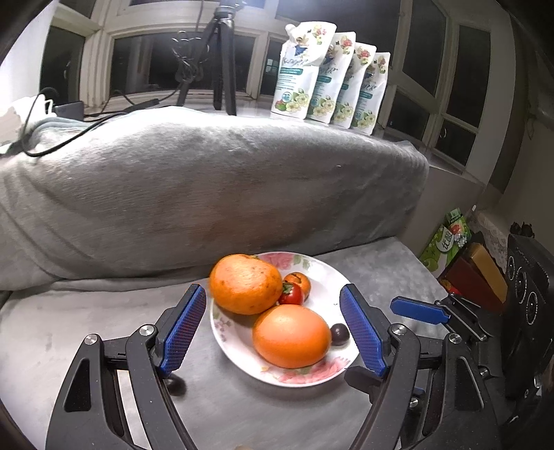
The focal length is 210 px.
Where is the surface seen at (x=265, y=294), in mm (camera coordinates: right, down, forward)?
(-7, 56, 182)

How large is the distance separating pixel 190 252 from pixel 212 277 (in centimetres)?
5.4

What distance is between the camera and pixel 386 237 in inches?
16.58

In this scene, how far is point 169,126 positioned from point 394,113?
1564 mm

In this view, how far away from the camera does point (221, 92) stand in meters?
0.29

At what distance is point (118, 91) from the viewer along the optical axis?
1.936 ft

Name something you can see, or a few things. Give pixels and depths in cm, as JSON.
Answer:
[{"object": "flowered white plate", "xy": [332, 277], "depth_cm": 27.7}, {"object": "blanket-covered backrest", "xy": [208, 187], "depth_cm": 19.3}, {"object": "tripod", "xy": [222, 69], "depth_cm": 22.7}]

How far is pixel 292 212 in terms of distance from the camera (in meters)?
0.26

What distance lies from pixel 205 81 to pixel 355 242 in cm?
91.7

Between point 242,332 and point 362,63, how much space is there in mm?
548

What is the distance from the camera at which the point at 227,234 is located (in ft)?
0.78

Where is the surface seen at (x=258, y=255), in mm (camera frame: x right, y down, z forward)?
(-19, 33, 283)

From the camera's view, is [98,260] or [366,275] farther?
[366,275]

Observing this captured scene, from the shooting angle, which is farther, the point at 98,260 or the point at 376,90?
the point at 376,90

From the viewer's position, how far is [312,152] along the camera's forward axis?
0.748ft

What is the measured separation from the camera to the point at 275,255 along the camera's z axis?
28.9 cm

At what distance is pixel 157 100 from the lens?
0.27 m

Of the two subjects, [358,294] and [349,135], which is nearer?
[358,294]
